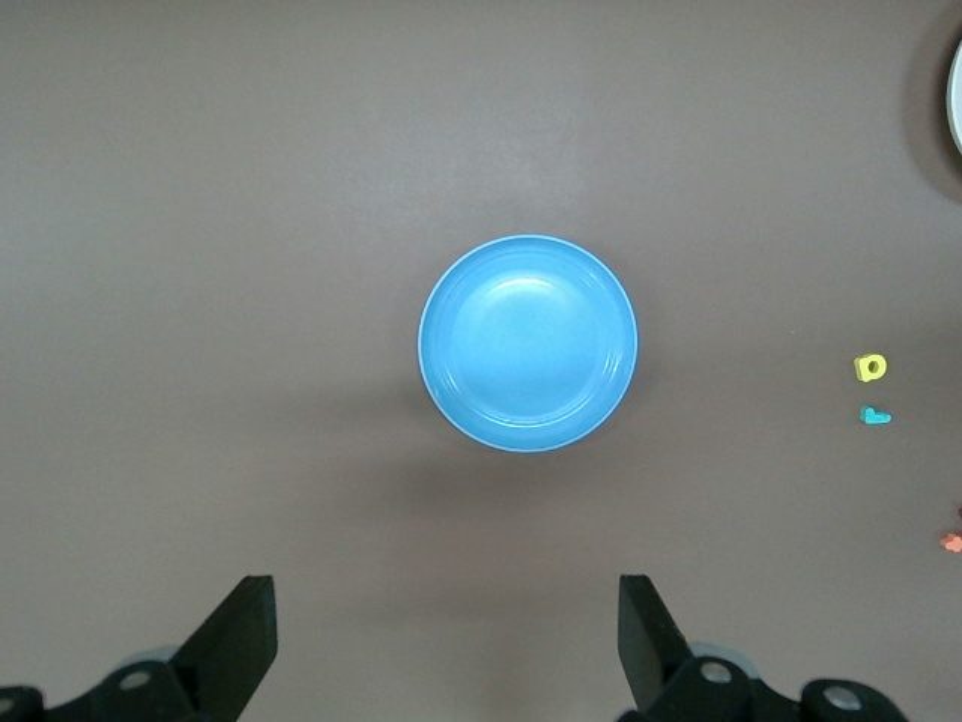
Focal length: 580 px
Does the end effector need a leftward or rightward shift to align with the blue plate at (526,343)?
Right.
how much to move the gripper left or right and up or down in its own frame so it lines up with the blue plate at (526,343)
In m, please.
Right: 0.048 m / up: 0.051 m.
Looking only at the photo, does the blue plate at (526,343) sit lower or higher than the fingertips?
Higher.
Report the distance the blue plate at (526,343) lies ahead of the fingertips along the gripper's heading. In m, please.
0.386 m.
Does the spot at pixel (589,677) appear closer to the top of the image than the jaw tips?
No.
